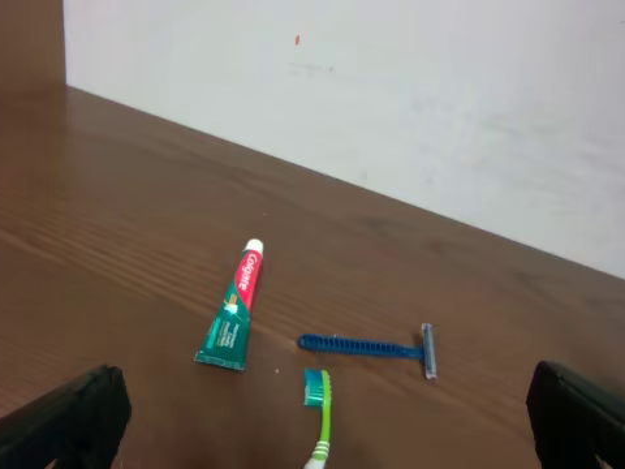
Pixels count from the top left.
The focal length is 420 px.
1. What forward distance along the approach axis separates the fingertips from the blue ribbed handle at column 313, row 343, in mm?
190 millimeters.
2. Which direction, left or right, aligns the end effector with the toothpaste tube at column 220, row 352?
Left.
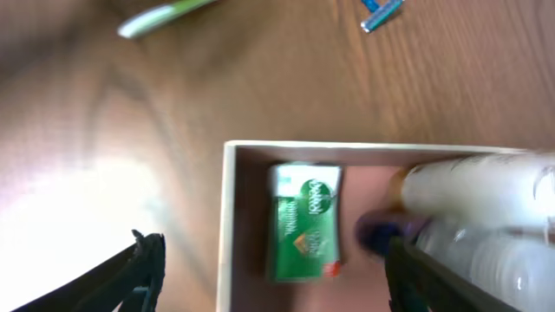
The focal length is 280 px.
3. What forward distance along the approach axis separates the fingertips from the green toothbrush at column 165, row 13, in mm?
206 millimeters.
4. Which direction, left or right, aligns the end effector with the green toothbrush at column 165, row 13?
Left.
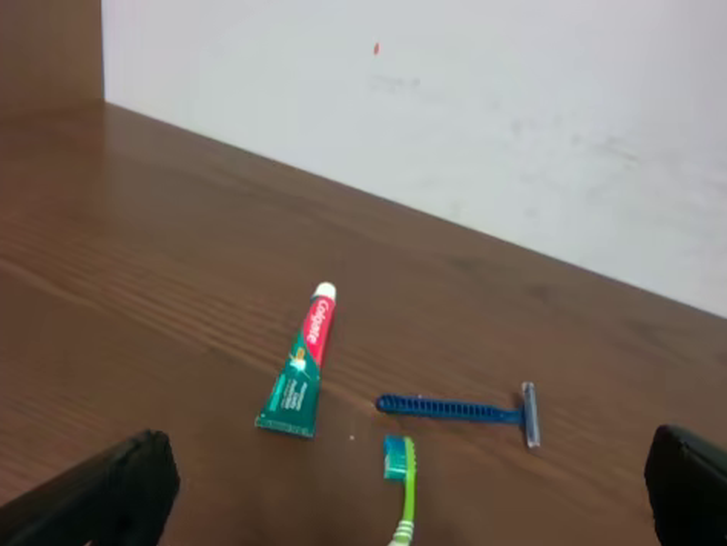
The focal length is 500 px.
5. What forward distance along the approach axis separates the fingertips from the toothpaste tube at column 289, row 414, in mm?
159 millimeters.
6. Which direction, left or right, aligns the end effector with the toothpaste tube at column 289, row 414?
Left.
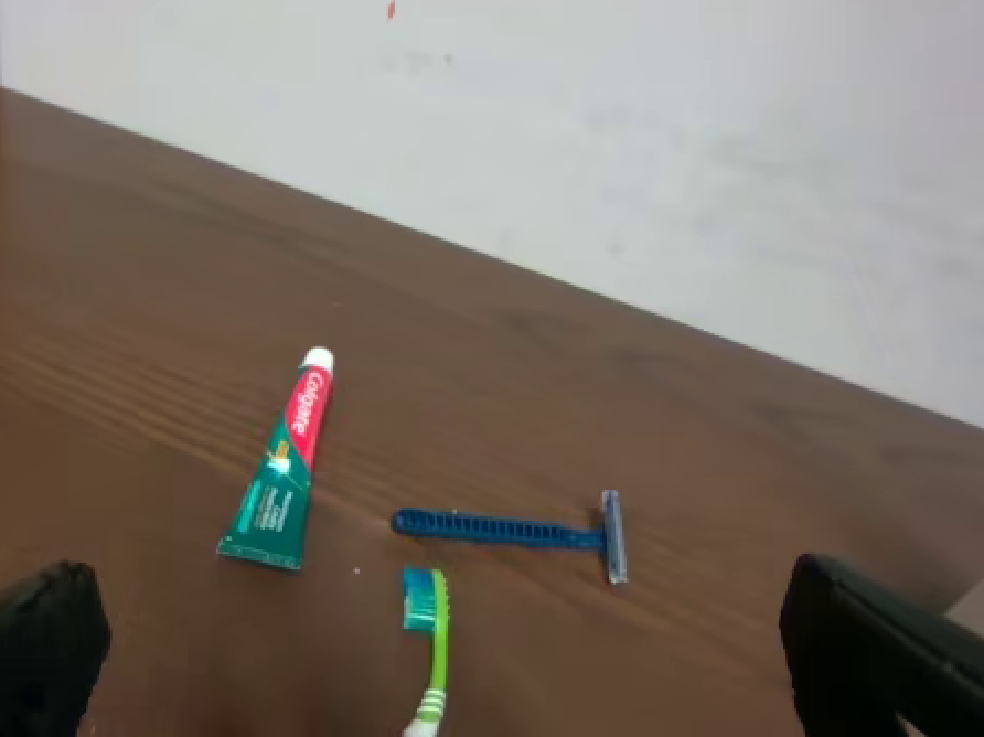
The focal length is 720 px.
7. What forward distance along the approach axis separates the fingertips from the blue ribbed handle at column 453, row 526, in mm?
193 millimeters.
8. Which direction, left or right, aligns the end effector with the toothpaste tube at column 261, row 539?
Left.
